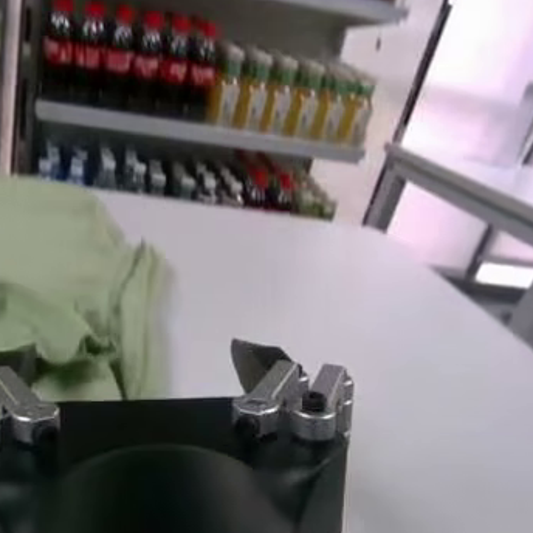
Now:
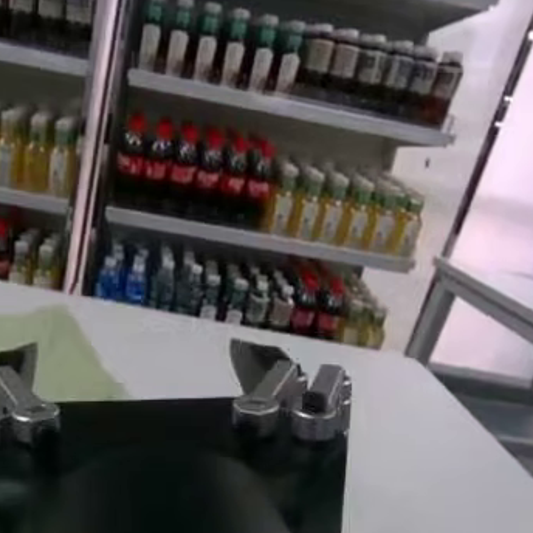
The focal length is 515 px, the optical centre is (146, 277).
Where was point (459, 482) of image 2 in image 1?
[442, 345]
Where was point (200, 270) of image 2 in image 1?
[144, 170]
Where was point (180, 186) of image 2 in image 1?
[117, 75]
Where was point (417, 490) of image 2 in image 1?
[399, 356]
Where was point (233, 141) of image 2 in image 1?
[172, 22]
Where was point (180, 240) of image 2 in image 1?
[120, 138]
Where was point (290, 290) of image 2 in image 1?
[239, 187]
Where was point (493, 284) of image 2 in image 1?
[445, 165]
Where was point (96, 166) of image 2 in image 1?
[19, 50]
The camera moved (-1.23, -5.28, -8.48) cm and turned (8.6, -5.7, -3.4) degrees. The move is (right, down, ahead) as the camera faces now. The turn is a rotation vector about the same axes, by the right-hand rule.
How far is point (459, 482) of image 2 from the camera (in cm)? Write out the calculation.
In image 1: (442, 345)
Lens distortion: small
With the camera's turn undone = (442, 345) rotated by (-8.6, 5.7, 3.4) degrees = (520, 455)
Disparity in x = 520 - 459 = 61 px
Pixels from centre = 520 - 146 = 374 px
Depth = (focal length * move right - pixels from centre * move ahead) / disparity = (515 * (-1.23) - 374 * (-8.48)) / 61 = (-633.45 - (-3171.52)) / 61 = 2538.07 / 61 = 41.6 cm
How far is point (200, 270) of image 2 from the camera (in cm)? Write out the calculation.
In image 1: (144, 170)
Lens distortion: small
With the camera's turn undone = (144, 170) rotated by (-8.6, 5.7, 3.4) degrees = (199, 250)
Disparity in y = 250 - 270 = -20 px
Pixels from centre = 250 - 277 = -27 px
Depth = (focal length * move down - pixels from centre * move ahead) / disparity = (515 * (-5.28) - (-27) * (-8.48)) / (-20) = (-2719.2 - 228.96) / (-20) = -2948.16 / (-20) = 147.4 cm
